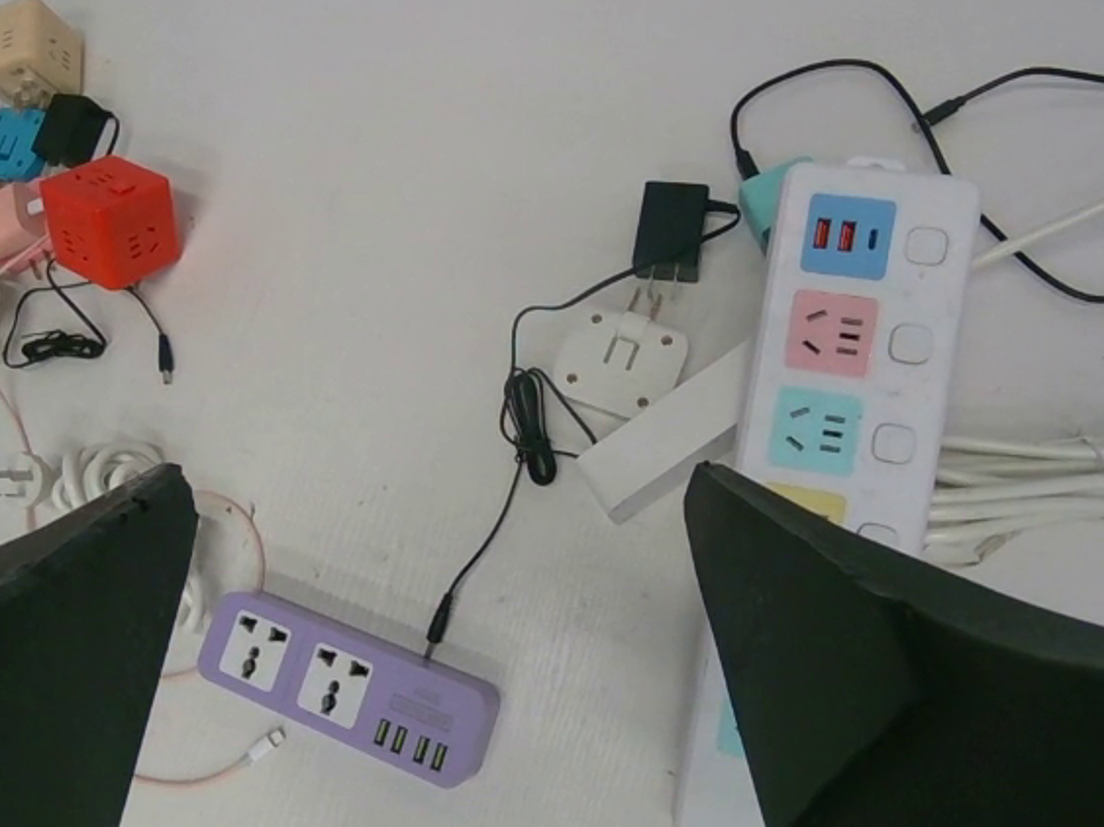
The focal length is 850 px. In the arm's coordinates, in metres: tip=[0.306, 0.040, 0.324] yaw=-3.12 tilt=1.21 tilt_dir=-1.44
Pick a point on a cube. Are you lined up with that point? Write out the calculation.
Cube: at (110, 214)
Going straight down, the gripper lands at: (623, 590)
Error right in the image ≈ -0.280 m
Error up in the image ≈ 0.222 m
Image right, in the arm's axes = (cos(yaw), sin(yaw)) = (cos(-3.12), sin(-3.12)) = (-1.000, -0.022)
Image up, in the arm's axes = (-sin(yaw), cos(yaw)) = (0.022, -1.000)
Move = error right × image right + error up × image up = -0.280 × (-1.000, -0.022) + 0.222 × (0.022, -1.000) = (0.285, -0.216) m
Target = tip + move = (0.306, 0.040) + (0.285, -0.216) = (0.591, -0.176) m
Distance to move = √(0.285² + (-0.216)²) = 0.358 m
Lined up (within 0.02 m)? 0.358 ≥ 0.02, so no
